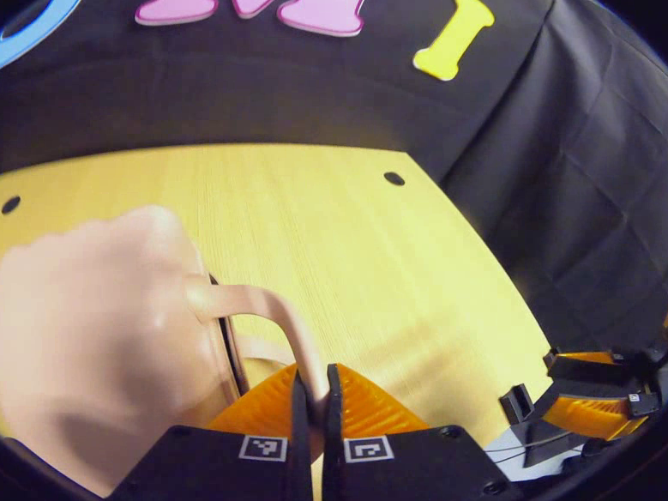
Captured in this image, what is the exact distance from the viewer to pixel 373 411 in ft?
0.283

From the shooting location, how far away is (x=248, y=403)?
0.294ft

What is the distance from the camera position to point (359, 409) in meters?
0.088

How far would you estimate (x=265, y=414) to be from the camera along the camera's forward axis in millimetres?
82

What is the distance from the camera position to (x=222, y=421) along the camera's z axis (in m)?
0.074

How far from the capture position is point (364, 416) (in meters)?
0.083

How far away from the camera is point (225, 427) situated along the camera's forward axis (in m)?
0.070
